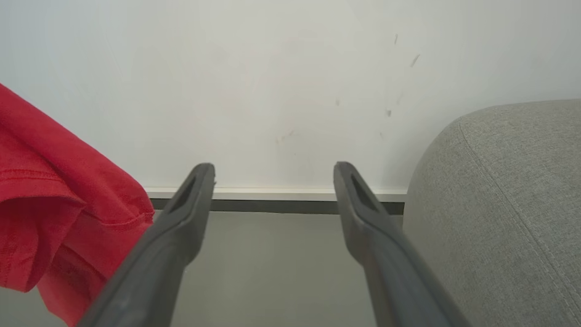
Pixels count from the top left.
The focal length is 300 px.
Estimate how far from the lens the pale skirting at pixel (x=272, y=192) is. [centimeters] 64.6 cm
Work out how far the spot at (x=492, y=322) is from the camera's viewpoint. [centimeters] 22.6 cm
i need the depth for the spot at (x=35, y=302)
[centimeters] 55.3 cm
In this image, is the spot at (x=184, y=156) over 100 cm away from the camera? nope
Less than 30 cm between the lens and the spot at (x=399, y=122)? nope
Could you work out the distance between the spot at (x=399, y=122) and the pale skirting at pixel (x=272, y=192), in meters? 0.292 m
